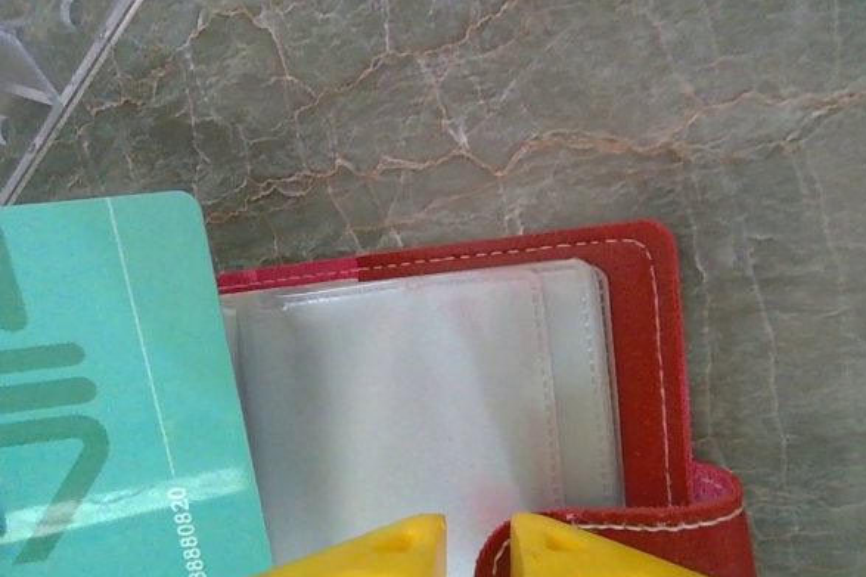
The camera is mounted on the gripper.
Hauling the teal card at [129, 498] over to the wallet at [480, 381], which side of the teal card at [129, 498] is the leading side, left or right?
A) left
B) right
B) right
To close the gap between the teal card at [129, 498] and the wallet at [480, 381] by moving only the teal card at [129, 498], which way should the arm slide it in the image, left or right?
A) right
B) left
A) right
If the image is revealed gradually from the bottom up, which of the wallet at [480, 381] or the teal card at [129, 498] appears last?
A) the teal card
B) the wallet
B) the wallet
